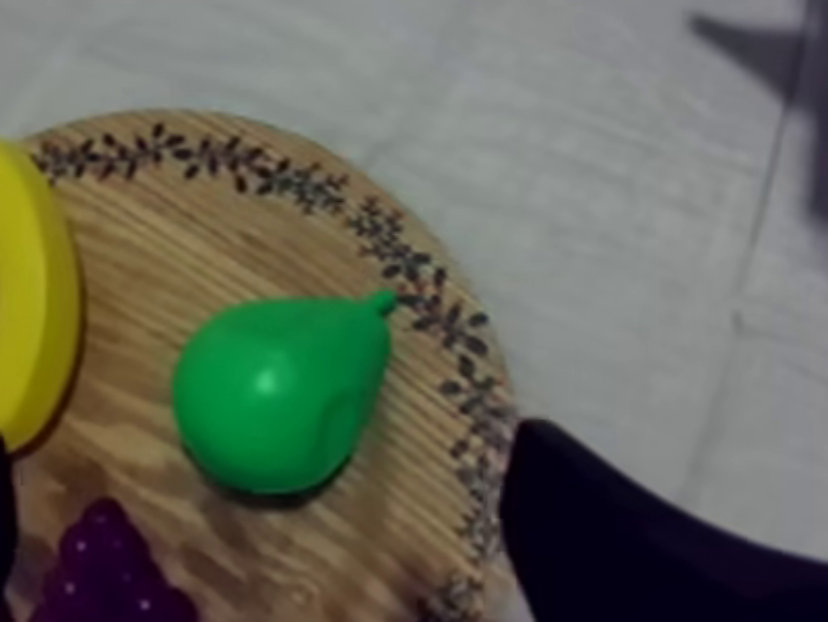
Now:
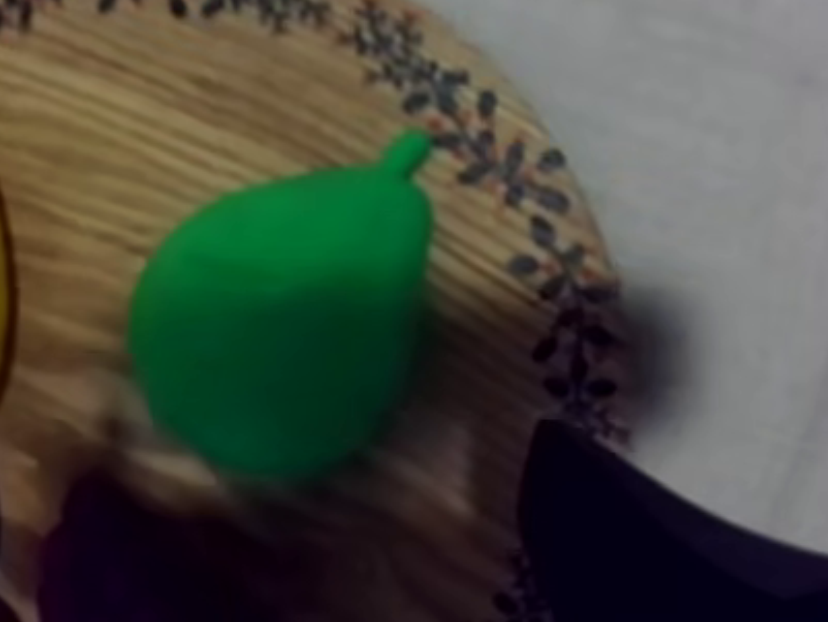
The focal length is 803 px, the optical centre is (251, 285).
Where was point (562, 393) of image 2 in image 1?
[469, 481]
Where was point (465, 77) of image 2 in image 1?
[428, 258]
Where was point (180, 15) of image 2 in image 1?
[241, 190]
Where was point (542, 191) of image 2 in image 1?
[469, 339]
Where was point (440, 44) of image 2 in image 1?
[414, 234]
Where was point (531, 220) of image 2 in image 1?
[459, 358]
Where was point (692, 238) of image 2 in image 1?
[579, 389]
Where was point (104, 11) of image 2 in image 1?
[188, 177]
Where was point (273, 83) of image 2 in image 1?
[296, 247]
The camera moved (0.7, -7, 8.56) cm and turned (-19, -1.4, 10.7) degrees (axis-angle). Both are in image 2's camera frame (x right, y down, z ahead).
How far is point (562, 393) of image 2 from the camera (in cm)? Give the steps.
In image 1: (469, 481)
Lens distortion: too large to triangulate
Depth ≈ 20.8 cm
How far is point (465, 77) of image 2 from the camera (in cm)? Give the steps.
In image 1: (428, 258)
Lens distortion: too large to triangulate
Depth ≈ 21.2 cm
